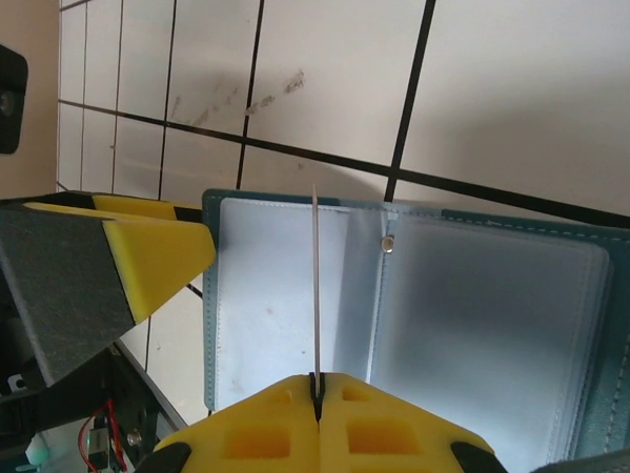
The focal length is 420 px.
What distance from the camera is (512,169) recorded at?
124 millimetres

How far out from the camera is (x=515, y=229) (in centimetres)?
11.7

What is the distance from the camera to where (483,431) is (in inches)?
4.83

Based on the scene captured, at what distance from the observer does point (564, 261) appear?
4.19 inches

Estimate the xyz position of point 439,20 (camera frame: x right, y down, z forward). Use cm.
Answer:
(4.1, -7.2, 13.9)

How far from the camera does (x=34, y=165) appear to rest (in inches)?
21.21

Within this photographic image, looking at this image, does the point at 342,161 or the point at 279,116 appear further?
the point at 279,116

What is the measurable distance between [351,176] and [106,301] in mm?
101

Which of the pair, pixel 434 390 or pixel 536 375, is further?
pixel 434 390

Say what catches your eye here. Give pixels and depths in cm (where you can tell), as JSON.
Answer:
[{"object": "small snap stud", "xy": [388, 243], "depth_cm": 14.8}, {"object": "thin card", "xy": [316, 284]}]

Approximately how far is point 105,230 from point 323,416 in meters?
0.096

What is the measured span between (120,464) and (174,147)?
28.4 cm

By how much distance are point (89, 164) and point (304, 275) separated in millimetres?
361

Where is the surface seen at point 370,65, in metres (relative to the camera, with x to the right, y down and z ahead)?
(0.021, -0.065, 0.160)

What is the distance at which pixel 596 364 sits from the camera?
105 mm

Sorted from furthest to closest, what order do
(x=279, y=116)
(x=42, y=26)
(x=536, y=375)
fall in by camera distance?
(x=42, y=26)
(x=279, y=116)
(x=536, y=375)

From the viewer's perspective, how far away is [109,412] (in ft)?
1.197

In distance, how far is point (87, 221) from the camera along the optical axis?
0.421ft
